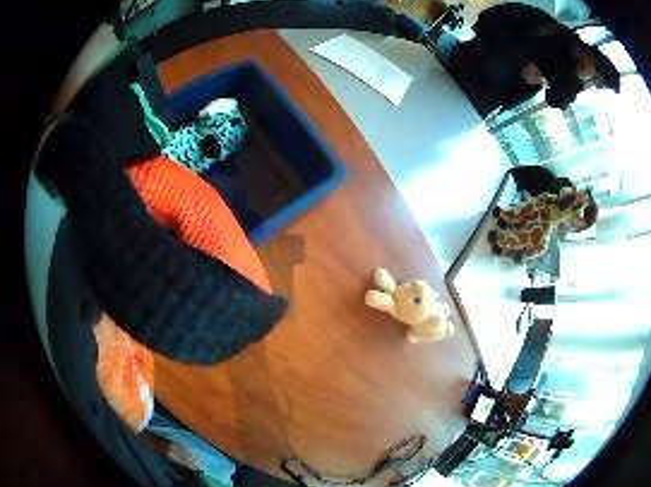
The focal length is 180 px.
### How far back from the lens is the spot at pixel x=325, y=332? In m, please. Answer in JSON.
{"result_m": 0.270}

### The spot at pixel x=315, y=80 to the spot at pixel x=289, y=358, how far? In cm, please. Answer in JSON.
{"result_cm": 52.5}

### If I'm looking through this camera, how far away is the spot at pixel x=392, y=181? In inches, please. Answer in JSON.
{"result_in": 12.5}

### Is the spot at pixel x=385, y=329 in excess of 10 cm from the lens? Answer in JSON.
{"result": true}

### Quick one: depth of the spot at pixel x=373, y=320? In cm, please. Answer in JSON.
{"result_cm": 28.8}

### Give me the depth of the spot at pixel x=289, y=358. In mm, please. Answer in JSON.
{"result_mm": 251}

